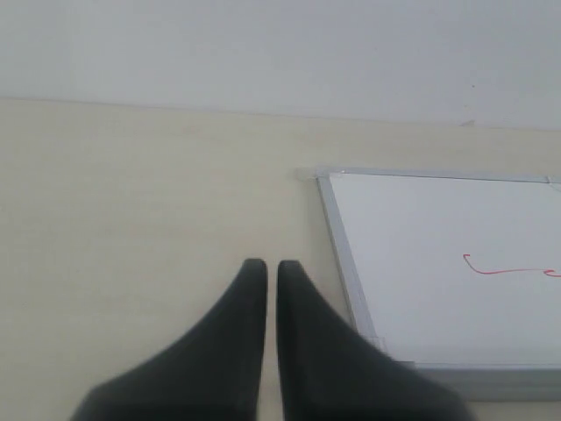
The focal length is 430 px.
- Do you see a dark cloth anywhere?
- No
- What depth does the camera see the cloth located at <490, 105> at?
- No cloth visible
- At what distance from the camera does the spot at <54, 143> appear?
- 21.5 in
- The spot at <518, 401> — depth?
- 11.5 in
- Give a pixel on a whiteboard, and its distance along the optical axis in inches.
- <437, 264>, 15.6 in
